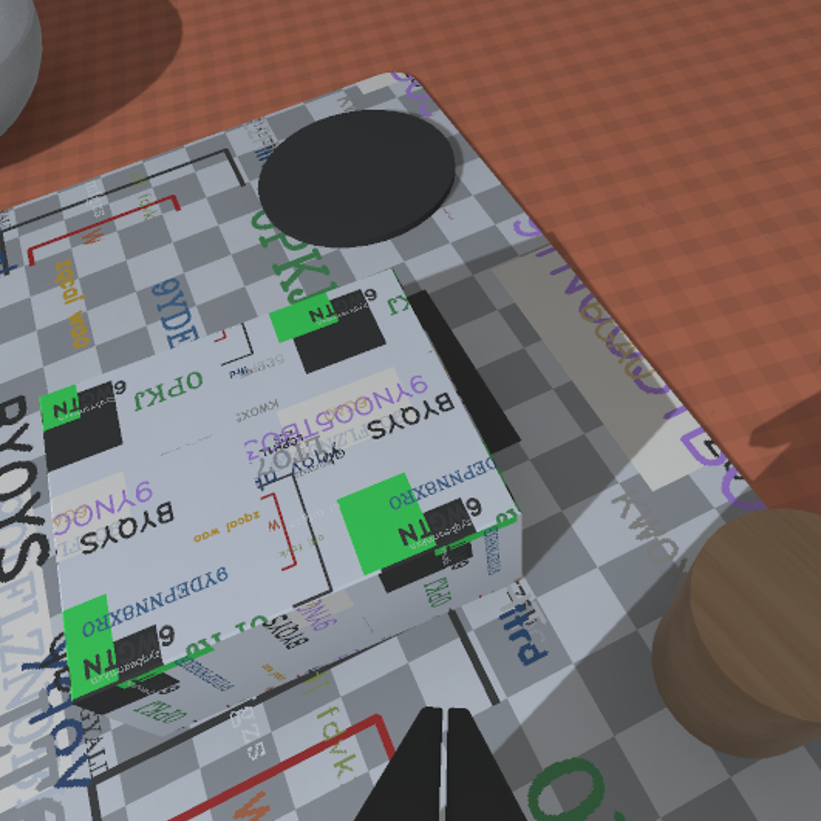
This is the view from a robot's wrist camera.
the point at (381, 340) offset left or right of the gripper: left 23 millimeters
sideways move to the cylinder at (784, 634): right 82 millimeters
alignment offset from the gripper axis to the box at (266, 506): left 54 millimeters / up 30 millimeters
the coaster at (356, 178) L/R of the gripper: left
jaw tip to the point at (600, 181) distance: 292 millimeters
